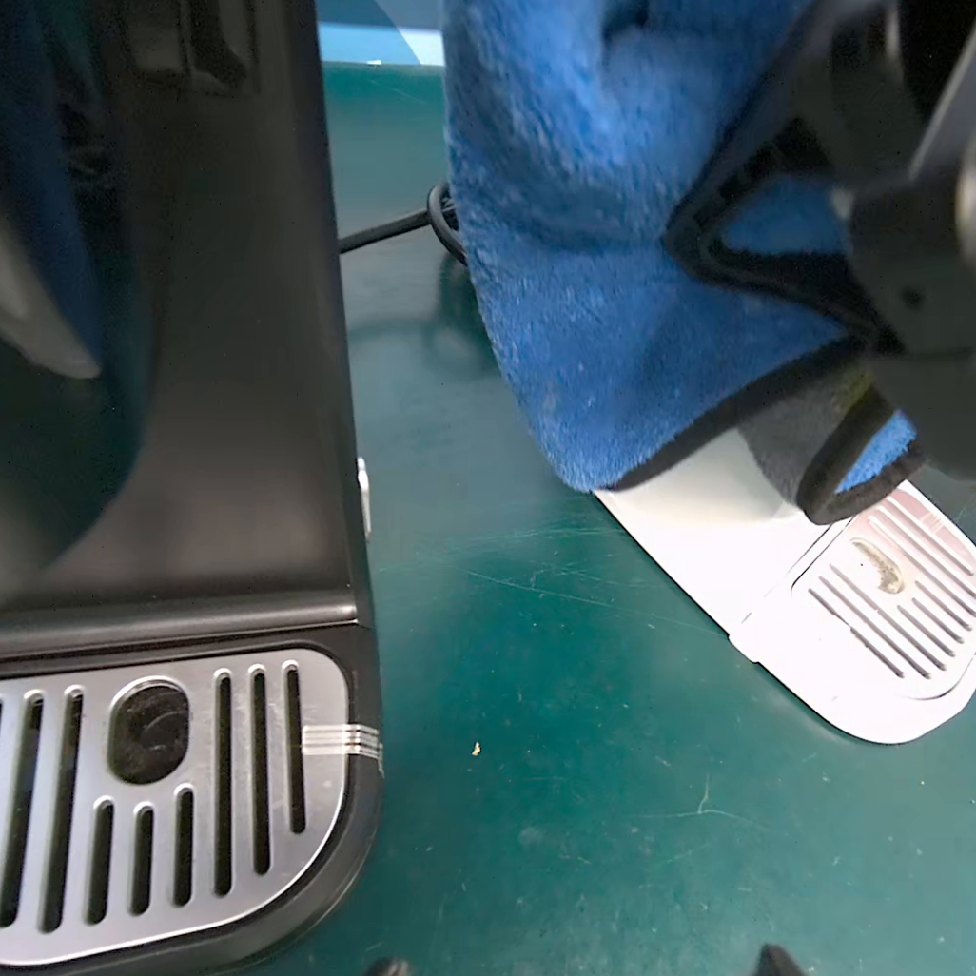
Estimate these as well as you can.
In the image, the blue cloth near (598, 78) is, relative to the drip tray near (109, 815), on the right.
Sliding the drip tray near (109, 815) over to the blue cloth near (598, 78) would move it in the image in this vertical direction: up.
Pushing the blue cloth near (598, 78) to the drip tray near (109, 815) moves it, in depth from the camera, farther
